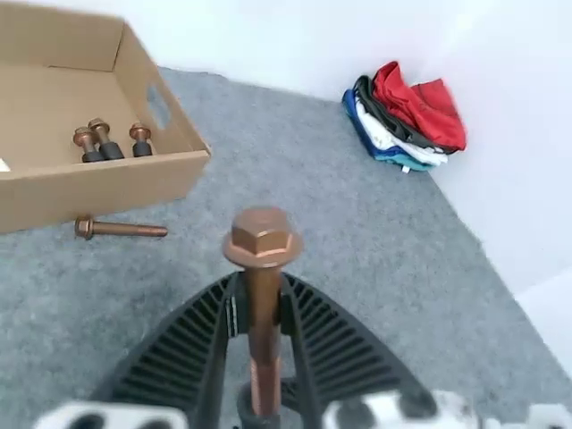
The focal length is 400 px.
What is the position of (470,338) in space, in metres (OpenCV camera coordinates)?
(0.240, 0.160, 0.524)

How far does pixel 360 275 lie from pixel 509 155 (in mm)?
357

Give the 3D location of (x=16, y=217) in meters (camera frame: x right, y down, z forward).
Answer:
(-0.192, 0.002, 0.290)

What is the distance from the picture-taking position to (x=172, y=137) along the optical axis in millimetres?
403

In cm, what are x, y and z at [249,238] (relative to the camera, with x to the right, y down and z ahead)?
(-1.0, 0.7, 11.6)

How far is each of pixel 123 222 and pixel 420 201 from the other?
1.591 feet

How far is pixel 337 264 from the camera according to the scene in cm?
47.2

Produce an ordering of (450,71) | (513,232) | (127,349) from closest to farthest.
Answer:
(127,349) < (513,232) < (450,71)

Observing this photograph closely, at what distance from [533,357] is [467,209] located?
9.86 inches

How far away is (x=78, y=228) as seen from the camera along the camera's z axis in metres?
0.316

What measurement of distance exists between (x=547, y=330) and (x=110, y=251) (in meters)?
0.631

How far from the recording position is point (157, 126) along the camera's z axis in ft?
1.372

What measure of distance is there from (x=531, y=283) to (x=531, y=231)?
0.270 feet

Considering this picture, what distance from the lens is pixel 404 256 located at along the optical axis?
1.819 ft

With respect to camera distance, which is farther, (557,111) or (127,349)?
(557,111)

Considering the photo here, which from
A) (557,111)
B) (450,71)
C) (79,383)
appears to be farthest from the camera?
(450,71)

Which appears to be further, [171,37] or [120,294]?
[171,37]

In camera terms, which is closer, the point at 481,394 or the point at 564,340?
the point at 481,394

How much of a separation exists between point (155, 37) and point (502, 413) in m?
0.607

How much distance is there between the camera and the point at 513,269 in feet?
2.137

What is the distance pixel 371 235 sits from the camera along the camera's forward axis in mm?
542

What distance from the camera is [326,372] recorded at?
0.088 m

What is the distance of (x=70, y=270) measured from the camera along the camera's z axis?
0.308 m
